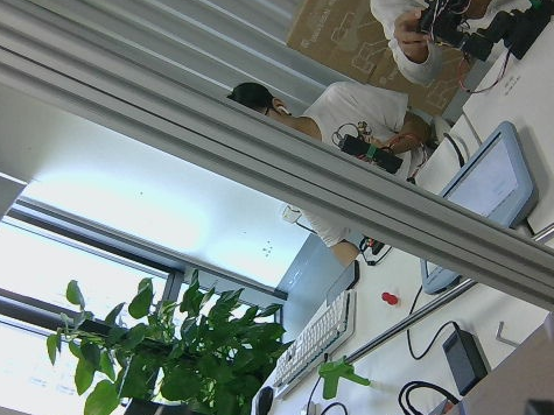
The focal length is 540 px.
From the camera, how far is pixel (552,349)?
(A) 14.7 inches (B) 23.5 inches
B
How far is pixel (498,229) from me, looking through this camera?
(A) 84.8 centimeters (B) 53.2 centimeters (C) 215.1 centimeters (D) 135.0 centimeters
B
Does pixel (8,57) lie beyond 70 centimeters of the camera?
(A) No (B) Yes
A
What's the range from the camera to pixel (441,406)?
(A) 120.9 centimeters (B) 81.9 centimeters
B
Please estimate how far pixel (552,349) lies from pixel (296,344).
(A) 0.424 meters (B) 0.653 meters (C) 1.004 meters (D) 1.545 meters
C
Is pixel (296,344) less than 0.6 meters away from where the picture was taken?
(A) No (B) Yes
A
